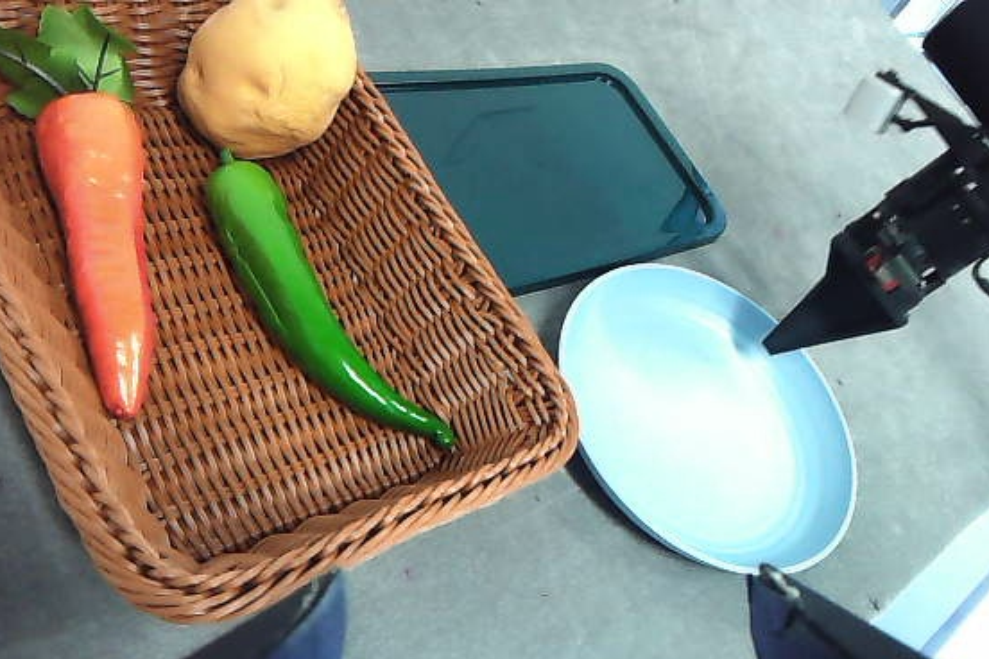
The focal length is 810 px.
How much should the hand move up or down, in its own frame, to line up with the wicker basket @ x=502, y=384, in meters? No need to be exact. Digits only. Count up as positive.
-0.04
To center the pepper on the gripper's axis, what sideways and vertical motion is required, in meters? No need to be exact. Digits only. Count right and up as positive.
(-0.11, 0.00)
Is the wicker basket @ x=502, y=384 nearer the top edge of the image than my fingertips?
yes
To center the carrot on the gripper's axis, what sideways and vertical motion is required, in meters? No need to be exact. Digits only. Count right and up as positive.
(-0.17, 0.04)
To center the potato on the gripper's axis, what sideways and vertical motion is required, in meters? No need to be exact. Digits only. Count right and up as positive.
(-0.12, 0.09)
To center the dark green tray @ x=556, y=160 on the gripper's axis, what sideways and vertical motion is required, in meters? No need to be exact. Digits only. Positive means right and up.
(0.00, 0.05)
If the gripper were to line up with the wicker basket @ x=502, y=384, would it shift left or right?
left
